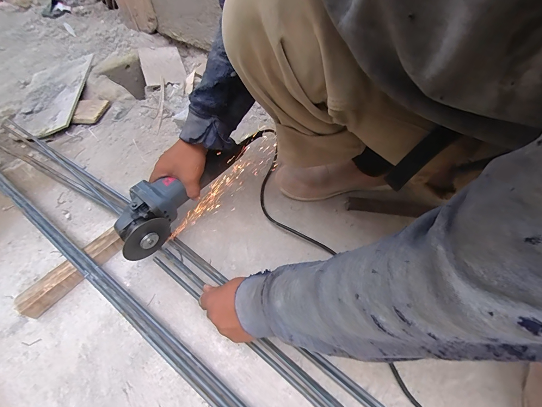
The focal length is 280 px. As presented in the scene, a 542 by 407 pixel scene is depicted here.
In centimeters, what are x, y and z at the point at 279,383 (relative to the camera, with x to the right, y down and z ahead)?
(1.2, 24.2, 37.7)

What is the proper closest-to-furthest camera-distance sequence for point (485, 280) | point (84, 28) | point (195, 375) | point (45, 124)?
1. point (485, 280)
2. point (195, 375)
3. point (45, 124)
4. point (84, 28)

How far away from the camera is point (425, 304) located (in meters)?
0.167

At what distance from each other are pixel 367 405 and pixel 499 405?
0.165 meters

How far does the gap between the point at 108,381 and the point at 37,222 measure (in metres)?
0.313

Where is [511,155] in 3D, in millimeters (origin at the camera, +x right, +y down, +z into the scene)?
(123, -25, 143)

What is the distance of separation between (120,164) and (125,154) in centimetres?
3.7

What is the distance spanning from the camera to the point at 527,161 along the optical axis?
130 millimetres

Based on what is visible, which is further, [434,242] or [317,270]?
[317,270]

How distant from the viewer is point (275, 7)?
24.2 cm

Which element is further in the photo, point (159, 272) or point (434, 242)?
point (159, 272)

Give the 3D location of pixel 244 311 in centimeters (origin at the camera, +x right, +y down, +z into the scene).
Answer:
(-3.4, 13.5, 34.9)

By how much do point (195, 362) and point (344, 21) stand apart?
1.365ft

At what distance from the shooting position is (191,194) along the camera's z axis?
0.474 meters

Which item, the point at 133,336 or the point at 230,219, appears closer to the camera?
the point at 133,336

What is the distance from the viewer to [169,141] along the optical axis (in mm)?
720

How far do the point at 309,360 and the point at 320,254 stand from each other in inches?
6.67

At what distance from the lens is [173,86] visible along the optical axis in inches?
35.46

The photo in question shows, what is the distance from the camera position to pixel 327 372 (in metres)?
0.390

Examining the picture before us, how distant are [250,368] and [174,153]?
1.144 feet

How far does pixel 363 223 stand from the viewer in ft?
1.770

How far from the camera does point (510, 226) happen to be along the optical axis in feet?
0.447

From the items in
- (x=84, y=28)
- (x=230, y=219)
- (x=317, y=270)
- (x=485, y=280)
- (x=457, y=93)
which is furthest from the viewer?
(x=84, y=28)
